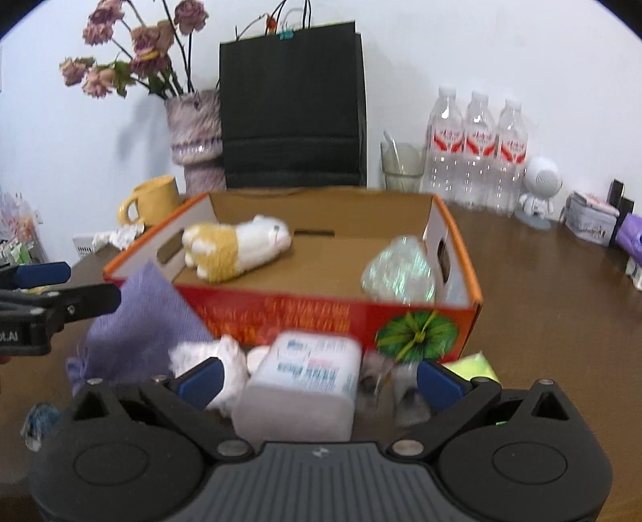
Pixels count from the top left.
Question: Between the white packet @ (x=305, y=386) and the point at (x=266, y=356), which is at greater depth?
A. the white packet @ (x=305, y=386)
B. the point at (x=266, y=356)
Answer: B

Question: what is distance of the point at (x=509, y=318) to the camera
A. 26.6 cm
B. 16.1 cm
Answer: A

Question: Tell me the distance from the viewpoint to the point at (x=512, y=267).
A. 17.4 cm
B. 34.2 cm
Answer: B

